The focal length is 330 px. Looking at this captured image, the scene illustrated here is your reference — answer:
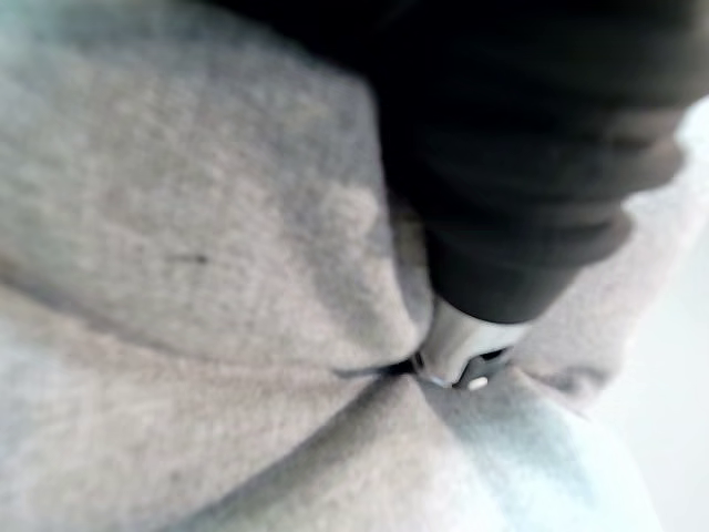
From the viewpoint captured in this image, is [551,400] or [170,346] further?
[551,400]

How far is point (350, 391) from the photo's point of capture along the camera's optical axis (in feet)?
0.248

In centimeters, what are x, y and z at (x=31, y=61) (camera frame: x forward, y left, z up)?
(4.2, 4.3, 2.7)

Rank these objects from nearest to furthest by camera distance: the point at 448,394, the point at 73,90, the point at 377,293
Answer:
the point at 73,90, the point at 377,293, the point at 448,394

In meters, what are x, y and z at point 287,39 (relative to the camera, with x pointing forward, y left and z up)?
(0.049, 0.011, 0.034)

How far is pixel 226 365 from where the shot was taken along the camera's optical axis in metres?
0.066

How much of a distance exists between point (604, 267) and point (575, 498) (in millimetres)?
59

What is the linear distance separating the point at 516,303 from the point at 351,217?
0.037 meters

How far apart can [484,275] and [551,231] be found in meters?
0.014

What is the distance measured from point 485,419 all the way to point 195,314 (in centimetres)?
7.4

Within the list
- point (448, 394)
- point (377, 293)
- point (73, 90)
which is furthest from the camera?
point (448, 394)

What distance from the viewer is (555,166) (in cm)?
5.1

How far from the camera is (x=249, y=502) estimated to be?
0.062m

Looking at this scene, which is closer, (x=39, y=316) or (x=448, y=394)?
(x=39, y=316)

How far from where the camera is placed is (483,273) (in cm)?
6.5

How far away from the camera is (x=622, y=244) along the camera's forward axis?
0.062 m

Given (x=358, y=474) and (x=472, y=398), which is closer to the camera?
(x=358, y=474)

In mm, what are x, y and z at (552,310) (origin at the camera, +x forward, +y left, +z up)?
(86, -48, -9)

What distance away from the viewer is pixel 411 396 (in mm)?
81

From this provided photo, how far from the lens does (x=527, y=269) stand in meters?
0.061

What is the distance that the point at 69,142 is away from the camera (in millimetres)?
45

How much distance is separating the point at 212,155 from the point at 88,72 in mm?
17

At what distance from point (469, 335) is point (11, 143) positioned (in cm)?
8.1
